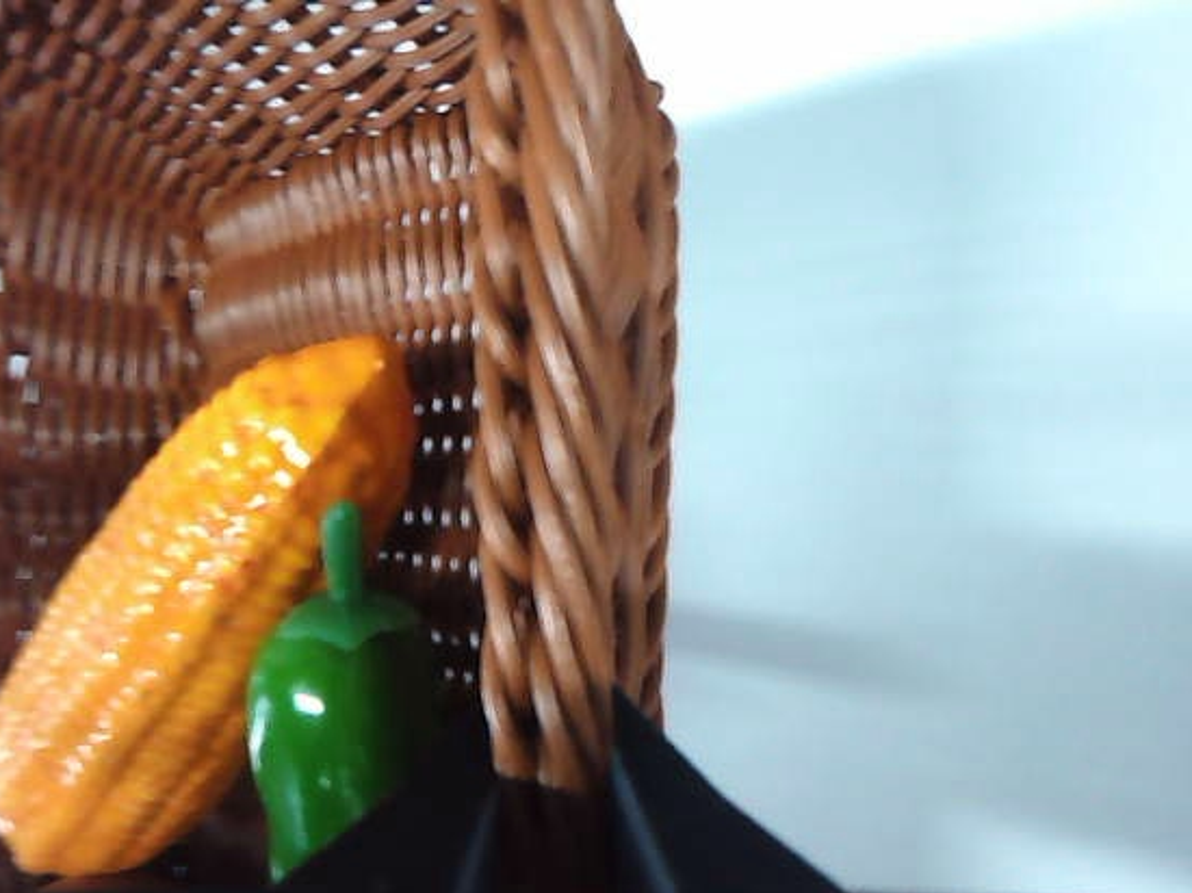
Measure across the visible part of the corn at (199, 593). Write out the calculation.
True size ≈ 11.6 cm
Opposite edges: (29, 873), (355, 338)
Size in pixels = √((355 − 29)² + (873 − 338)²) = 626 px
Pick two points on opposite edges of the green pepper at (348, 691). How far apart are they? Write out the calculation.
True size ≈ 2.9 cm
Opposite edges: (248, 691), (430, 691)
Size in pixels = 430 − 248 = 182 px
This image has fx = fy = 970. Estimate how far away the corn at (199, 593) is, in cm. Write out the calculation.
Depth = focal length × true size / size in pixels = 970 × 11.6 / 626 = 18.0 cm
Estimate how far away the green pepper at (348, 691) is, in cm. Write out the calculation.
Depth = focal length × true size / size in pixels = 970 × 2.9 / 182 = 15.5 cm
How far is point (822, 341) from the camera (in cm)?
28.0
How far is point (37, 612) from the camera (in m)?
0.225
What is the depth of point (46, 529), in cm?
22.8
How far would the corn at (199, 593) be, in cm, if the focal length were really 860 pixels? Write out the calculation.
Depth = focal length × true size / size in pixels = 860 × 11.6 / 626 = 15.9 cm
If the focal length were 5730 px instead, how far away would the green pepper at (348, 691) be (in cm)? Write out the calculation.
Depth = focal length × true size / size in pixels = 5730 × 2.9 / 182 = 91.3 cm
